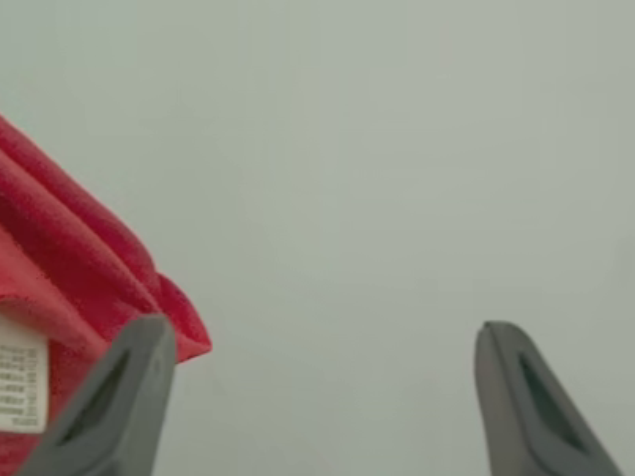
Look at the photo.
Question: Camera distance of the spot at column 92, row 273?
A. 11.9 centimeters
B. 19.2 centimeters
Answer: B

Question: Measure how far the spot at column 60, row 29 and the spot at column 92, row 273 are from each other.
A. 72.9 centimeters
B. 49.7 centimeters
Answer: B

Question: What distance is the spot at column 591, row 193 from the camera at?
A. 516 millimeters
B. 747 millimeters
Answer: A

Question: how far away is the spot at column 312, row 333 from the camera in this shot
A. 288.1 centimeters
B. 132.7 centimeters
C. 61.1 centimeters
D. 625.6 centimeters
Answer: C

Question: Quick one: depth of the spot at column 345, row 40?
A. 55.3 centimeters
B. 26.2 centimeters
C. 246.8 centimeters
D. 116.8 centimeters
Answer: A

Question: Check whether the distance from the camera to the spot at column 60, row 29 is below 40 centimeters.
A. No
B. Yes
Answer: A

